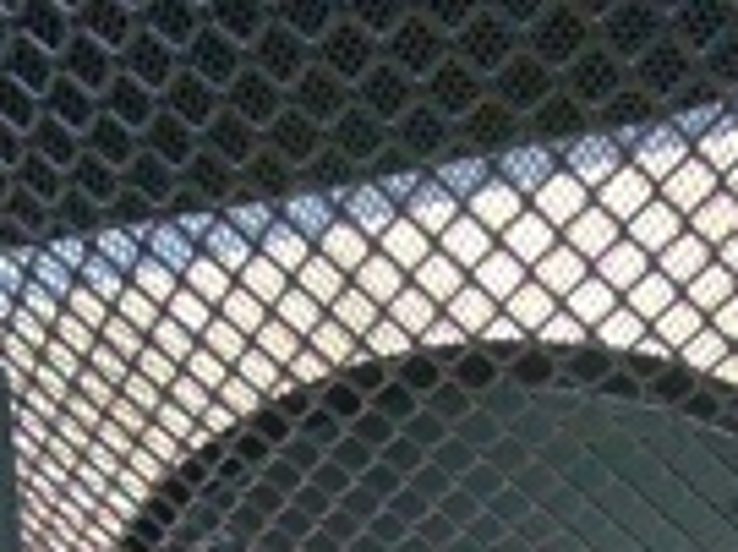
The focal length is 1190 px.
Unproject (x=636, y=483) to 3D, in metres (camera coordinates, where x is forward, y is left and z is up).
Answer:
(0.121, -0.028, -0.022)

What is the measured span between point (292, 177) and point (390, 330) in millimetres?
18

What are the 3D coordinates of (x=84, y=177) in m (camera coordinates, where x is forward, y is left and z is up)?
(0.110, 0.026, 0.009)

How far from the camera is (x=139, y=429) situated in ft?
0.407

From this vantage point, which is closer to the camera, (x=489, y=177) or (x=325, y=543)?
(x=489, y=177)

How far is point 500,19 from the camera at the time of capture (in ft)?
0.323

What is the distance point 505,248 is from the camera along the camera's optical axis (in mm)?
109

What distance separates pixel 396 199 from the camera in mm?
108

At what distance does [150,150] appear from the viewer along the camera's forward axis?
4.24 inches

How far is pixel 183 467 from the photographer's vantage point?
0.126m

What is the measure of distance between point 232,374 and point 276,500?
0.65 inches

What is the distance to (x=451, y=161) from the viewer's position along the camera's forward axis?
4.15 inches

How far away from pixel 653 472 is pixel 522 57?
46mm

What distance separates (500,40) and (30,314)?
54mm

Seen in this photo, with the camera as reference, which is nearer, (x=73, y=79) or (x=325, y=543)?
(x=73, y=79)

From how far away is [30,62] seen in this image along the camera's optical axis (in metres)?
0.105

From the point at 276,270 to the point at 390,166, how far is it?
0.60 inches

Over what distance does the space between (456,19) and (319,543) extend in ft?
0.194

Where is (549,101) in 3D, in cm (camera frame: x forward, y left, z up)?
(10.2, -1.5, 1.5)

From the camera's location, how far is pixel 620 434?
0.118 meters
